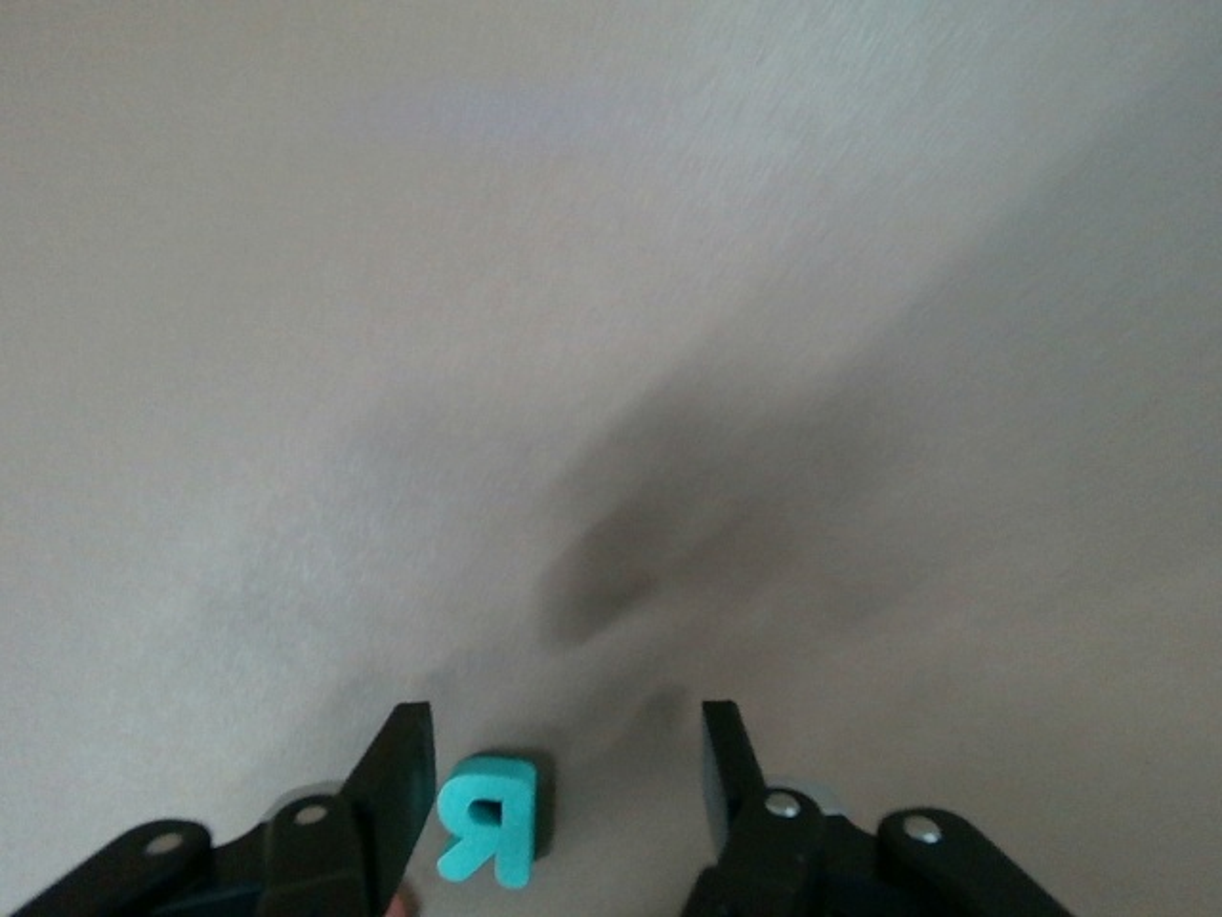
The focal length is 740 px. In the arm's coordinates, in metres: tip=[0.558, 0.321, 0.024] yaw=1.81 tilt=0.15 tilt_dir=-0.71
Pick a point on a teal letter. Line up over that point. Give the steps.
Teal letter: at (485, 803)
Spot straight below the gripper: (586, 670)
Offset right in the picture ≈ -0.028 m
Offset up in the picture ≈ -0.039 m
Picture right, in the arm's axes = (cos(yaw), sin(yaw)) = (cos(1.81), sin(1.81)) = (-0.237, 0.972)
Picture up, in the arm's axes = (-sin(yaw), cos(yaw)) = (-0.972, -0.237)
Move = offset right × picture right + offset up × picture up = -0.028 × (-0.237, 0.972) + (-0.039) × (-0.972, -0.237) = (0.045, -0.018) m
Goal = tip + move = (0.558, 0.321) + (0.045, -0.018) = (0.603, 0.303) m
Distance to move = √(0.045² + (-0.018)²) = 0.048 m
Lined up before moving (within 0.02 m)? 0.048 ≥ 0.02, so no
